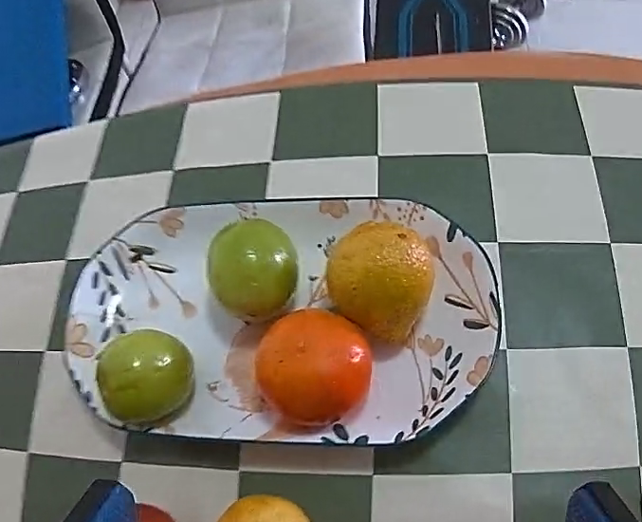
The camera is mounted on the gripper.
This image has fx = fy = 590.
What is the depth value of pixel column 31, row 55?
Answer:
89.6 centimeters
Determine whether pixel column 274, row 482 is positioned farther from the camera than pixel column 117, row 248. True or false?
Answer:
False
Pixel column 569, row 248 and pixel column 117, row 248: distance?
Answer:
31.3 centimeters
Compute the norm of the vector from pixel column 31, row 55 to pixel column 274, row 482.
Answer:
89.6 centimeters
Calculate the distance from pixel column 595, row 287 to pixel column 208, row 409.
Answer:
25.9 centimeters
